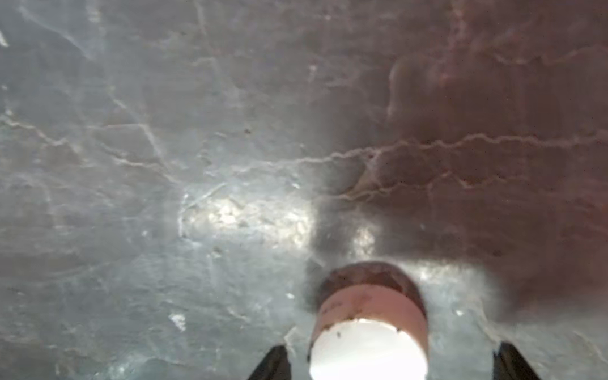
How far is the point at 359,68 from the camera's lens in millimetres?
81

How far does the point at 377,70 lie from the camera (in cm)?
8.0

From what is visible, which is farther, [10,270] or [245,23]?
[10,270]

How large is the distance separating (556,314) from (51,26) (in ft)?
0.456

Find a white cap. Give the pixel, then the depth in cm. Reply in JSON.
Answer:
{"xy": [366, 370], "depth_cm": 10.2}

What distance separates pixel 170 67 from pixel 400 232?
0.065 meters

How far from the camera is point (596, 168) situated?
0.246 ft

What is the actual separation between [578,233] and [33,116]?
13.6cm

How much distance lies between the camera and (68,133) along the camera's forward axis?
0.357 feet

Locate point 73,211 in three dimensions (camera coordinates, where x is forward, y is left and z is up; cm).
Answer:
(11.9, 5.9, -0.5)

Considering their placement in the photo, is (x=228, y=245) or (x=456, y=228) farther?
(x=228, y=245)

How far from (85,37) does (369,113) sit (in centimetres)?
6.6

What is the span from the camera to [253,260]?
0.111 metres

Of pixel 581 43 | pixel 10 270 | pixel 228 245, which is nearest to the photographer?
pixel 581 43

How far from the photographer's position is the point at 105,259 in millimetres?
124

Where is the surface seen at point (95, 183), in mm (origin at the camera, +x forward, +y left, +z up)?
(113, 52, 2)

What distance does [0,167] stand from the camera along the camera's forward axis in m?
0.119

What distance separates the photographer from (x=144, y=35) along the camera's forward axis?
3.62 inches
